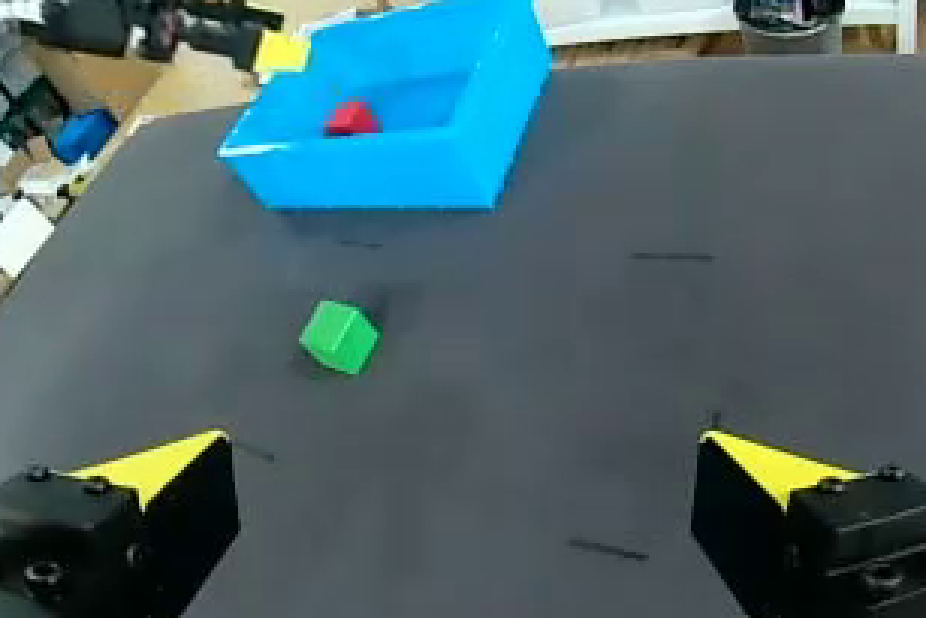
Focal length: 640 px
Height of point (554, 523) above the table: 0 mm
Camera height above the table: 276 mm
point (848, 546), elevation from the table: 191 mm
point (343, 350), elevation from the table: 19 mm
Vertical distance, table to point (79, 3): 240 mm
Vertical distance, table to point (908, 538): 186 mm
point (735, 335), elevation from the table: 0 mm
